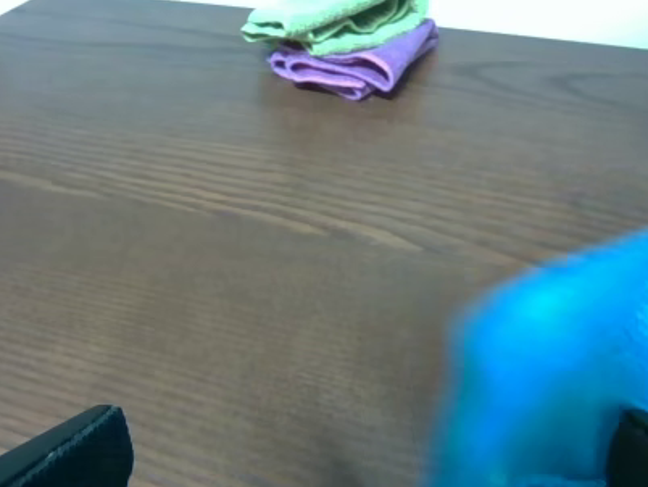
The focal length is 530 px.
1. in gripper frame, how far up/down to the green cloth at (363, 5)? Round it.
6 centimetres up.
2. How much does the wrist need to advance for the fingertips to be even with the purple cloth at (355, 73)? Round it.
39 centimetres.
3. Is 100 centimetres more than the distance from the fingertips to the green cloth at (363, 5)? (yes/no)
Yes.
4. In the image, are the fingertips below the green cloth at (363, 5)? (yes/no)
Yes.
